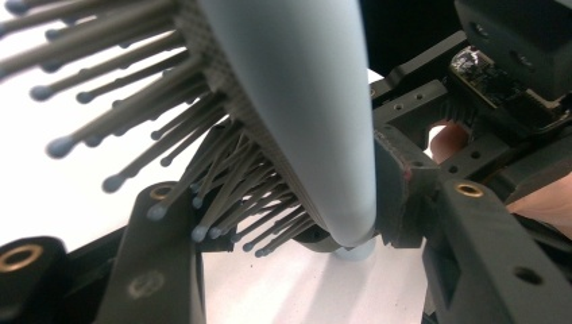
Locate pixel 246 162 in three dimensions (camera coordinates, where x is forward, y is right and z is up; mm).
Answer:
(74, -10, 0)

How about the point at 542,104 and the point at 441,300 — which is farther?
the point at 542,104

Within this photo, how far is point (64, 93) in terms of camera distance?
0.755 feet

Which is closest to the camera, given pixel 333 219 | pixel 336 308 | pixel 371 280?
pixel 333 219

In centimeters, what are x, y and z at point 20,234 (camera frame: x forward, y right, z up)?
(16.0, -14.6, -4.0)

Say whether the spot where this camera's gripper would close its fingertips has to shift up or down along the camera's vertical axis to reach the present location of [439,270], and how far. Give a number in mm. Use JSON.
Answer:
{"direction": "down", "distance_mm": 32}

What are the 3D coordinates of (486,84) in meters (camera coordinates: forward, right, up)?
(0.118, 0.081, 0.032)

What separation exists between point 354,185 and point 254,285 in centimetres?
14.0

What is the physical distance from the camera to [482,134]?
0.120 meters

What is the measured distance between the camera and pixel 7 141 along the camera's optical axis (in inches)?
7.52

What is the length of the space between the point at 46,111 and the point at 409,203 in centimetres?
25.5

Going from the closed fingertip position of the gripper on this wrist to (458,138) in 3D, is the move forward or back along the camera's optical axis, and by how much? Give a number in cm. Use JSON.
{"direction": "forward", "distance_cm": 3.6}

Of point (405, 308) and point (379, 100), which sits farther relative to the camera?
point (405, 308)

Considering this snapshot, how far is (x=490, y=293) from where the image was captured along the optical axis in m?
0.050

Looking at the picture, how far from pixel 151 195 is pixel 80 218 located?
0.440 feet

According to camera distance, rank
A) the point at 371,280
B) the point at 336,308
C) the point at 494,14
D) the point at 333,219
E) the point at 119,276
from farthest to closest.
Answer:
the point at 371,280 > the point at 336,308 > the point at 494,14 > the point at 333,219 > the point at 119,276

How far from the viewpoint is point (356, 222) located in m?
0.082

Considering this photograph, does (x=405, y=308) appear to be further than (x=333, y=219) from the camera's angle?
Yes

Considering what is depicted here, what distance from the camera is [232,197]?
0.079 m

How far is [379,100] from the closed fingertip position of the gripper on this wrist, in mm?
58

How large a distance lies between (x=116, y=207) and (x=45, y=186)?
0.143 ft

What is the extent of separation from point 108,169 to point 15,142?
60 millimetres

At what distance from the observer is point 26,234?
0.161 metres

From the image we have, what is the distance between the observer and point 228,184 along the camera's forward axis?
76 millimetres

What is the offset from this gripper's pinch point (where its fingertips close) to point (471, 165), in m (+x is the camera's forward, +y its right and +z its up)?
(0.001, 0.065, -0.006)

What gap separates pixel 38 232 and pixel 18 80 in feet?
0.451

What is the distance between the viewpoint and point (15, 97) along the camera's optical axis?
0.702 ft
